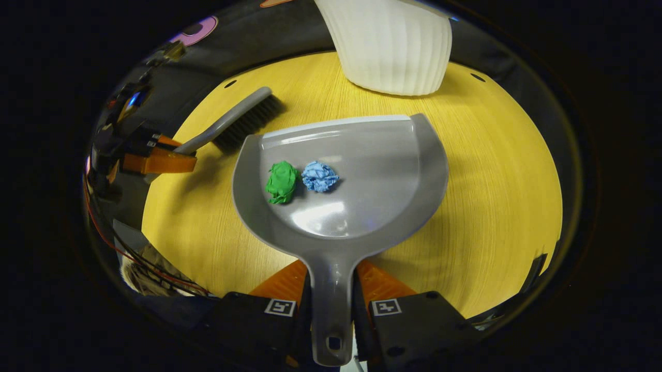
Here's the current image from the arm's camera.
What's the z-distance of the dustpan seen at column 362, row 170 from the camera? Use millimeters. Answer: 178 millimeters
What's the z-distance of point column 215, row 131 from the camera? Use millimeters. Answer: 183 millimeters
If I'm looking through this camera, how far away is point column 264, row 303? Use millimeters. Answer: 62 millimeters
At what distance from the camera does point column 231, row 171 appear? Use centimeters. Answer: 21.4 centimeters
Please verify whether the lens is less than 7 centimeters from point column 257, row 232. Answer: no
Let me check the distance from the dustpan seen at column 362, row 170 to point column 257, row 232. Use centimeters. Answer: 12.9 centimeters
